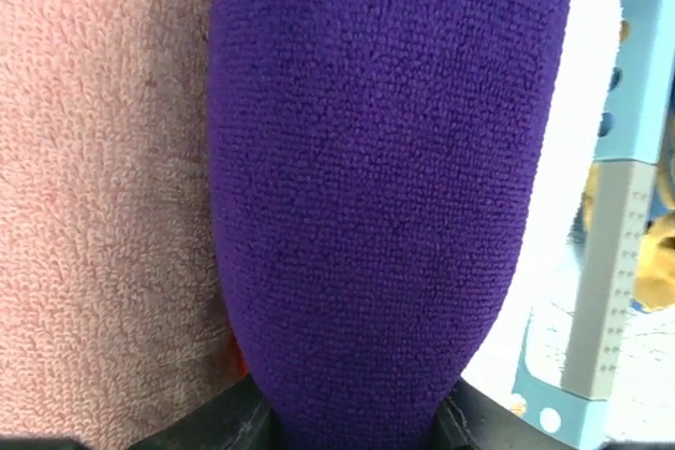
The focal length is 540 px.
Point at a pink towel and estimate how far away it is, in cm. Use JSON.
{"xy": [58, 325], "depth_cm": 10.2}
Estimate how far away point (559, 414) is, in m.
0.188
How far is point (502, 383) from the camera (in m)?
0.170
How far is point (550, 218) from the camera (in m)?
0.160
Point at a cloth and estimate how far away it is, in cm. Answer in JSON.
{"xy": [595, 14], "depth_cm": 14.5}
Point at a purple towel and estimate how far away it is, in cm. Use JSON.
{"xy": [380, 76], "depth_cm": 7.6}
